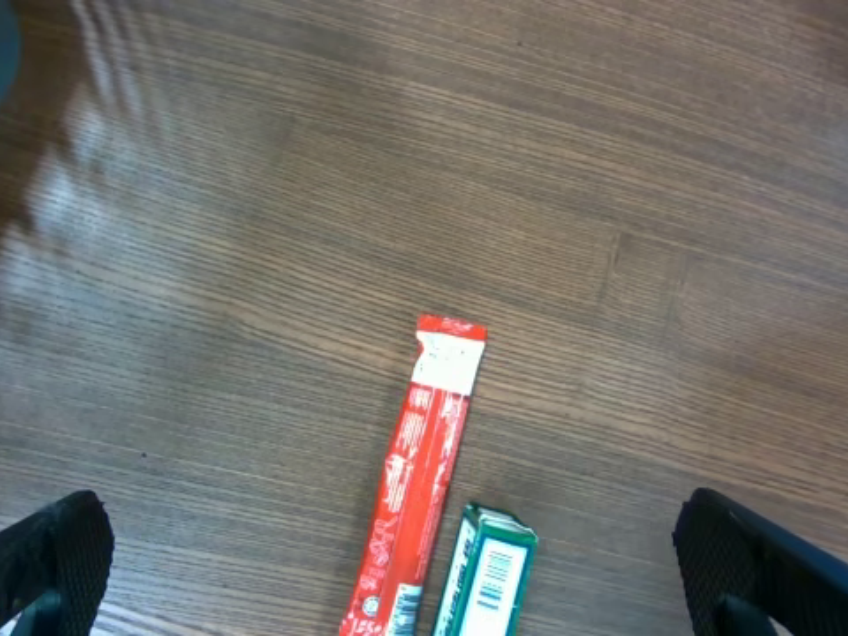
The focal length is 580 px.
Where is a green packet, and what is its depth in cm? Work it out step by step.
Pixel: (495, 545)
Edges: (451, 568), (525, 587)
Size in the image = sqrt((525 - 451)^2 + (587 - 568)^2) = 76 px
Physical size ≈ 3.0 cm
Depth = focal length * physical size / size in the image = 580 * 3.0 / 76 = 22.9 cm
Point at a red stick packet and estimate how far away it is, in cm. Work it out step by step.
Pixel: (453, 338)
Edges: (384, 474), (446, 489)
Size in the image = sqrt((446 - 384)^2 + (489 - 474)^2) = 64 px
Physical size ≈ 2.8 cm
Depth = focal length * physical size / size in the image = 580 * 2.8 / 64 = 25.4 cm
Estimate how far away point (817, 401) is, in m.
0.285
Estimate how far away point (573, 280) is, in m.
0.273
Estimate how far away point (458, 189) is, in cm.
26.9
